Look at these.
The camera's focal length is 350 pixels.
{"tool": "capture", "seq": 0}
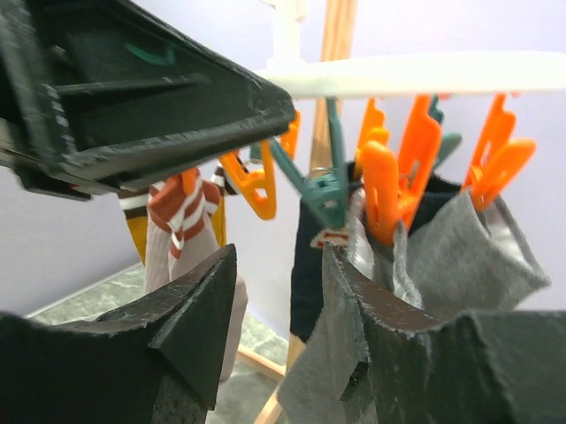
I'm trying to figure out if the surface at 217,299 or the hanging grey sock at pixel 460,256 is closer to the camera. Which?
the surface at 217,299
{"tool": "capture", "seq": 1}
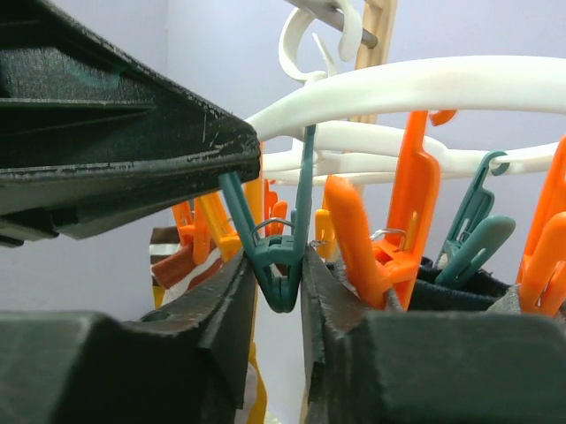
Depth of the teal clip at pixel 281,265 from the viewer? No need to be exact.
approx. 131 mm
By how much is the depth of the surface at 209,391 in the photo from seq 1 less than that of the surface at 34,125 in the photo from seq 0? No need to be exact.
35 mm
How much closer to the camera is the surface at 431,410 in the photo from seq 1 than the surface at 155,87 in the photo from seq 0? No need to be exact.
93 mm
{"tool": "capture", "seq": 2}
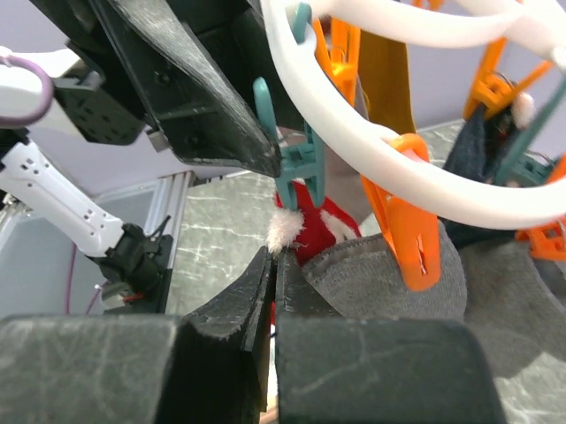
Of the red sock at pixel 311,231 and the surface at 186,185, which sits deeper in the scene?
the surface at 186,185
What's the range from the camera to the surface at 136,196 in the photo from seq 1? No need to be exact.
approx. 120 mm
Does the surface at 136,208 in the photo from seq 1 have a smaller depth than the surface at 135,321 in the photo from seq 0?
no
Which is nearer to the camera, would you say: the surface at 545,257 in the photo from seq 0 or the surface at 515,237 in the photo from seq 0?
the surface at 515,237 in the photo from seq 0
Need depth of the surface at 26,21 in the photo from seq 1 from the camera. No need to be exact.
approx. 105 mm
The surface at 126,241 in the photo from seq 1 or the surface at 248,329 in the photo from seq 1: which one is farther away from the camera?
the surface at 126,241 in the photo from seq 1
